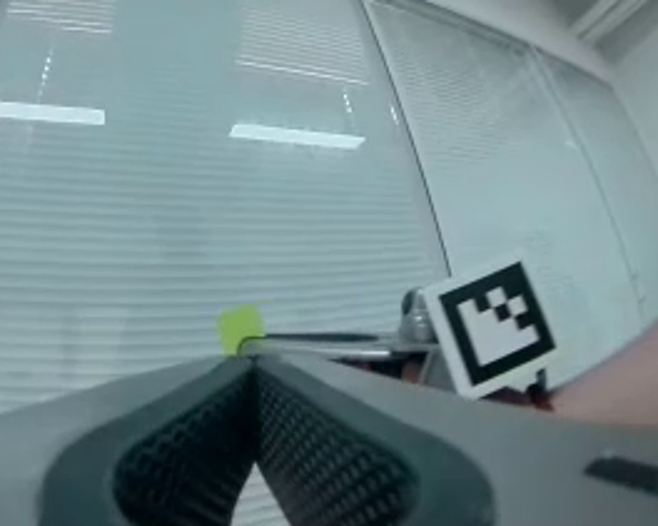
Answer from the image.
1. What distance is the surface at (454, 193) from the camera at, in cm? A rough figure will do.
105
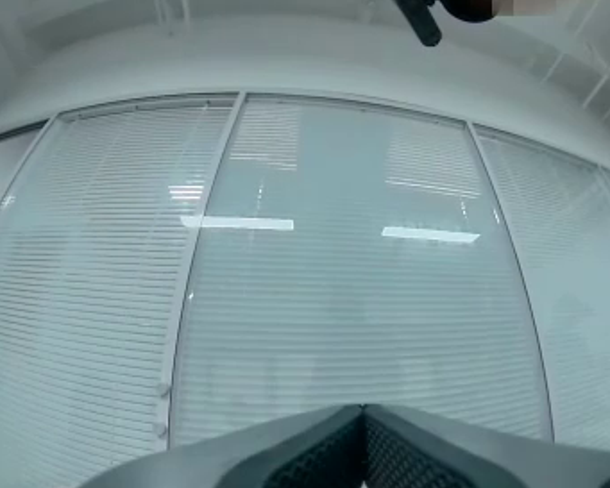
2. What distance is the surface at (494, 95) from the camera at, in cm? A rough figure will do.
134
